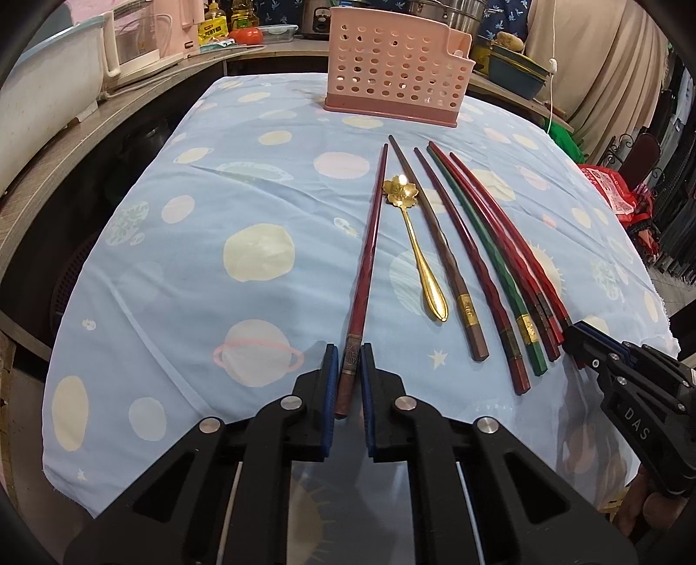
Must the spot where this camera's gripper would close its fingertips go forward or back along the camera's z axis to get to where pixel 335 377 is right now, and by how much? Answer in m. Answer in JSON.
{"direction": "back", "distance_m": 0.029}

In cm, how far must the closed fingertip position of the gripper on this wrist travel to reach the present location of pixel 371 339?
1.3

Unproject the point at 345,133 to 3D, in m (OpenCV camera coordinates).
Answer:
(-0.003, -0.158, 0.254)

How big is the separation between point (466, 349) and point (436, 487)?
0.102 meters

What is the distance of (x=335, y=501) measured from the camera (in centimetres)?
8.8

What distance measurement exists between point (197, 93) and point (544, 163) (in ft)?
2.415

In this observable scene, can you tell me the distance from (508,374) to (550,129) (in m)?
1.082

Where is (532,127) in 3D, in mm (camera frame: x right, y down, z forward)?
(418, -350, 425)

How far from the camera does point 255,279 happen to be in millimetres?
146

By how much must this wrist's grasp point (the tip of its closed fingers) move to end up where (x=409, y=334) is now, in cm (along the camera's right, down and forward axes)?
(3.2, -0.7, 0.6)

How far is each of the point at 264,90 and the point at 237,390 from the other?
44.1 centimetres

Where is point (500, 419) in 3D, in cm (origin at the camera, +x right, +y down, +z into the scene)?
(8.1, 7.3, 11.2)

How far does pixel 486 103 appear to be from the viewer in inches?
17.65

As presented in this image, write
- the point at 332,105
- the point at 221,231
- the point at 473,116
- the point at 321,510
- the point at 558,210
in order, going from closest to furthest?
the point at 321,510
the point at 221,231
the point at 558,210
the point at 332,105
the point at 473,116

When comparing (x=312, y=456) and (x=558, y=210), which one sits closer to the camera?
(x=312, y=456)

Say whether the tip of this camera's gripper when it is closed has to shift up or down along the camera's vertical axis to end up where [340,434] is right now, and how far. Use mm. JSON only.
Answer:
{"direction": "down", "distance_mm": 34}

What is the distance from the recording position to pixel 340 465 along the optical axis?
9.8 cm

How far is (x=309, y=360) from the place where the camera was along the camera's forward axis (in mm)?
124

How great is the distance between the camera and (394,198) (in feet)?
0.630

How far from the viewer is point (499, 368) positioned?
0.420 feet

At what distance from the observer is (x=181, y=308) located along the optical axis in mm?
131

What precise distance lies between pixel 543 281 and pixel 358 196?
0.516ft

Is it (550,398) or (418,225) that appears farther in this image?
(418,225)

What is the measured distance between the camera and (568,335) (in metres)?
0.134

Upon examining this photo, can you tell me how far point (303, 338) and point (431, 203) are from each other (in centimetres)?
14.4

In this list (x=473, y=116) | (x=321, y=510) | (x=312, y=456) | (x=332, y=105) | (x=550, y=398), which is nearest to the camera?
(x=312, y=456)

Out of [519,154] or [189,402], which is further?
[519,154]
